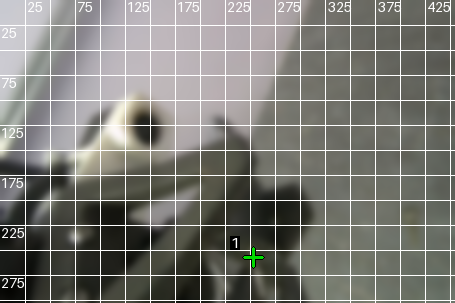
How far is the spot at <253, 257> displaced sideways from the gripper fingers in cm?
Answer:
0.3 left
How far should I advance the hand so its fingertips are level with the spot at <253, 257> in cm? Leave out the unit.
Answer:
1.0
